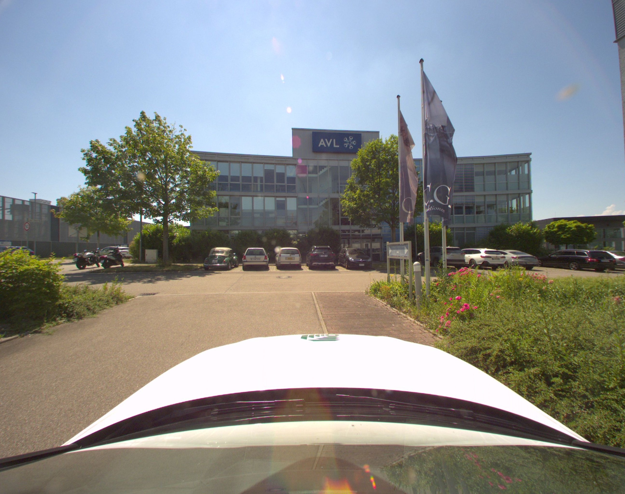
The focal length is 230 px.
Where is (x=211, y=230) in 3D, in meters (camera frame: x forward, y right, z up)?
(21.64, -9.73, 1.35)

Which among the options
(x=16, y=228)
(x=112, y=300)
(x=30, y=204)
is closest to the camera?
(x=112, y=300)

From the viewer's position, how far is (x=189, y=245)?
2020cm

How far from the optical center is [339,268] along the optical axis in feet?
56.2

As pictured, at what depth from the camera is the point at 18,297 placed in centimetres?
463

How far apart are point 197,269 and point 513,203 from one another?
123ft

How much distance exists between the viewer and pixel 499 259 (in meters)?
16.3

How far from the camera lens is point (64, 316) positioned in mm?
4987

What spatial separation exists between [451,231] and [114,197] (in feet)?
101

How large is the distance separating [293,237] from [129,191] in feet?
40.7

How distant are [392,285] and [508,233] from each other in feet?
74.2

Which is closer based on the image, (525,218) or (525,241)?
(525,241)

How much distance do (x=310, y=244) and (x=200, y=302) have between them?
16.1 meters

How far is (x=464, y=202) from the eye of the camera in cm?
2668

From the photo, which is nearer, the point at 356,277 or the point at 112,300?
the point at 112,300

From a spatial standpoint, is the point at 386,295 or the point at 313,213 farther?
the point at 313,213

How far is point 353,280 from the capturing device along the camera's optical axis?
11293 millimetres

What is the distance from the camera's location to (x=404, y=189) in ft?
24.5

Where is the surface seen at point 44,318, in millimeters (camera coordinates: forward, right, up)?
(4818, -5620, -1479)

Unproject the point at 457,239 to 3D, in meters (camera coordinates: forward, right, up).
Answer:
(26.90, 16.13, 0.66)

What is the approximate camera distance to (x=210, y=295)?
24.4 feet

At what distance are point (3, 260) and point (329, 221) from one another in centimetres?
2319

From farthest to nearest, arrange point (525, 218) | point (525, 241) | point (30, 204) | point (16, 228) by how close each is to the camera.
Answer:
point (30, 204)
point (525, 218)
point (525, 241)
point (16, 228)
